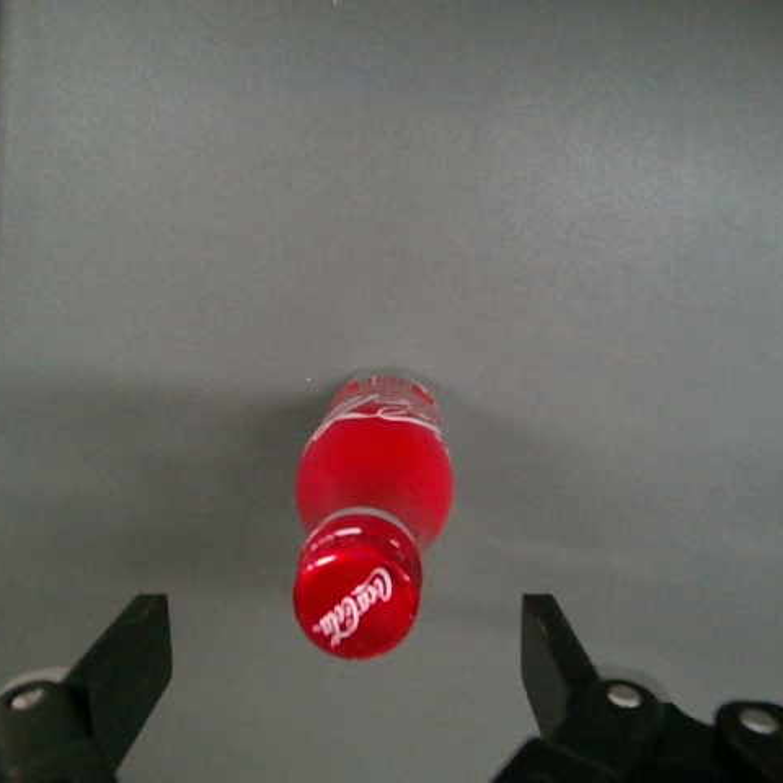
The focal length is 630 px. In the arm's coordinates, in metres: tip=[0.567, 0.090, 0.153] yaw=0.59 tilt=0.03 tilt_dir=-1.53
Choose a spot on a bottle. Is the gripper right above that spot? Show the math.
Bottle: pixel (376, 473)
Spot straight below the gripper: (365, 448)
Error right in the picture ≈ 0.009 m
Error up in the picture ≈ 0.026 m (measured in the arm's xy plane; from this camera angle, the point appears below the landing spot)
Picture right, in the arm's axes = (cos(yaw), sin(yaw)) = (cos(0.59), sin(0.59)) = (0.831, 0.556)
Picture up, in the arm's axes = (-sin(yaw), cos(yaw)) = (-0.556, 0.831)
Move = error right × picture right + error up × picture up = 0.009 × (0.831, 0.556) + 0.026 × (-0.556, 0.831) = (-0.007, 0.027) m
Goal = tip + move = (0.567, 0.090) + (-0.007, 0.027) = (0.560, 0.117) m
Length of the move = √((-0.007)² + 0.027²) = 0.028 m
Lined up (within 0.02 m)? 0.028 ≥ 0.02, so no
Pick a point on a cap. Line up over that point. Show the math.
Cap: pixel (358, 586)
Spot straight below the gripper: (365, 448)
Error right in the picture ≈ 0.007 m
Error up in the picture ≈ 0.019 m (measured in the arm's xy plane; from this camera angle, the point appears below the landing spot)
Picture right, in the arm's axes = (cos(yaw), sin(yaw)) = (cos(0.59), sin(0.59)) = (0.831, 0.556)
Picture up, in the arm's axes = (-sin(yaw), cos(yaw)) = (-0.556, 0.831)
Move = error right × picture right + error up × picture up = 0.007 × (0.831, 0.556) + 0.019 × (-0.556, 0.831) = (-0.005, 0.020) m
Goal = tip + move = (0.567, 0.090) + (-0.005, 0.020) = (0.562, 0.110) m
Length of the move = √((-0.005)² + 0.020²) = 0.021 m
Lined up before the move (within 0.02 m)? 0.021 ≥ 0.02, so no
